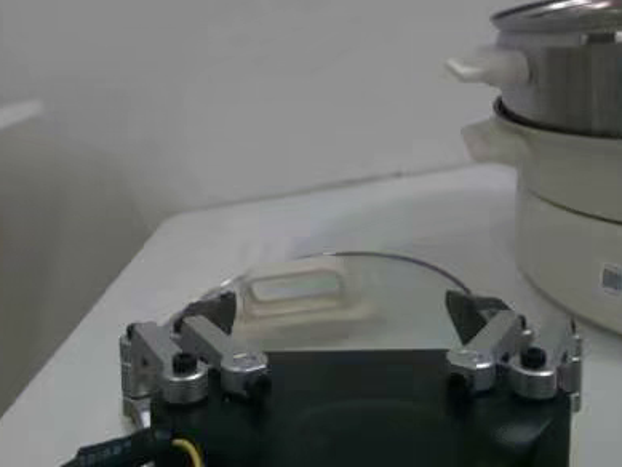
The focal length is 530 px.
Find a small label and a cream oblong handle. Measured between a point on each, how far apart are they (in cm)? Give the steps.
Small label: at (614, 271), depth ≈ 33.5 cm
Cream oblong handle: at (496, 64), depth ≈ 36.6 cm
Difference in the image plane ≈ 15.4 cm
Depth difference = 36.6 - 33.5 = 3.1 cm
Total distance = √(difference in the image plane² + depth difference²) = √(15.4² + 3.1²) = 15.7 cm
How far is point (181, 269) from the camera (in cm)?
60.3
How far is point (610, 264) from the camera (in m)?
0.337
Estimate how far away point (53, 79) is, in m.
0.761
